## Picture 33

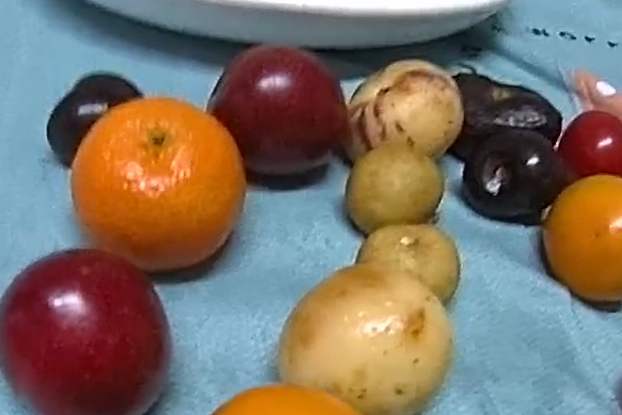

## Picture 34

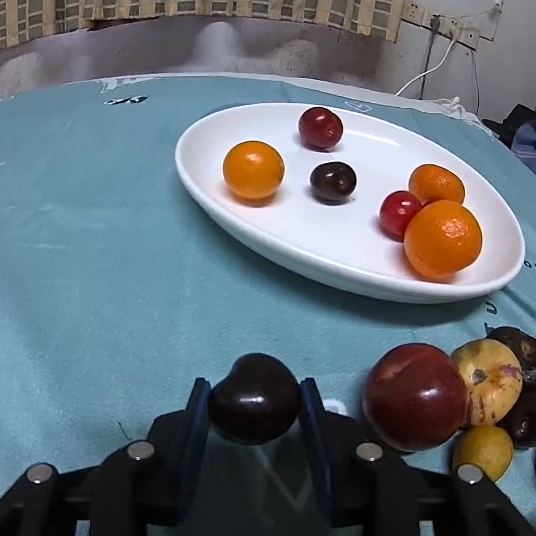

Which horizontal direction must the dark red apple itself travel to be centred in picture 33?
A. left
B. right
B. right
